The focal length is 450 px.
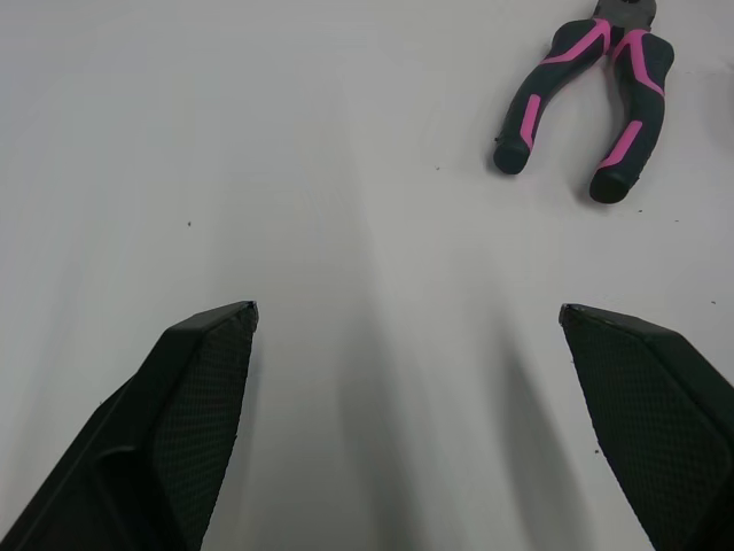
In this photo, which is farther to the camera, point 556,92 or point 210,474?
point 556,92

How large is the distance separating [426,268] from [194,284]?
69 millimetres

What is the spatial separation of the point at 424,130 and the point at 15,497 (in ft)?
0.535

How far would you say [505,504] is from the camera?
10.3 cm

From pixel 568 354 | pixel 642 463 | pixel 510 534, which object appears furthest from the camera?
pixel 568 354

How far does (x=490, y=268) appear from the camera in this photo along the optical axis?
0.139m

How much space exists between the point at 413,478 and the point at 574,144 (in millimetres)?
135

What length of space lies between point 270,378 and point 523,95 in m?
0.133

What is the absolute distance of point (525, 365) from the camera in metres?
0.122

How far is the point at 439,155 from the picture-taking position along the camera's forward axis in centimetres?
16.5

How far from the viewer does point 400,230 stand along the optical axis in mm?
147

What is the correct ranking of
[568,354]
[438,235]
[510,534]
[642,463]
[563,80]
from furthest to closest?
1. [563,80]
2. [438,235]
3. [568,354]
4. [510,534]
5. [642,463]

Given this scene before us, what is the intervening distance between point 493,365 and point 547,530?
0.131ft

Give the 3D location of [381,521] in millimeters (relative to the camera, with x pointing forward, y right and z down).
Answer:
(102, 2, 55)

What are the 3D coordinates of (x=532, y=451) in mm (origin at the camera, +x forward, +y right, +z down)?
(110, 39, 42)

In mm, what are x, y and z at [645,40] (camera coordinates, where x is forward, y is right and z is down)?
(178, 109, -95)

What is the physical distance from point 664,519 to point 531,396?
0.051 meters

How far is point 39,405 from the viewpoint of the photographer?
11.2 centimetres

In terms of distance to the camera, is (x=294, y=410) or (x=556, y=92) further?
(x=556, y=92)

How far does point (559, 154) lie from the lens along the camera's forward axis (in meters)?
0.167

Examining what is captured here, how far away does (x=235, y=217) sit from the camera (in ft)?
0.480

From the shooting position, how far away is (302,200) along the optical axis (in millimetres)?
152

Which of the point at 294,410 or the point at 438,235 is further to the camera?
the point at 438,235
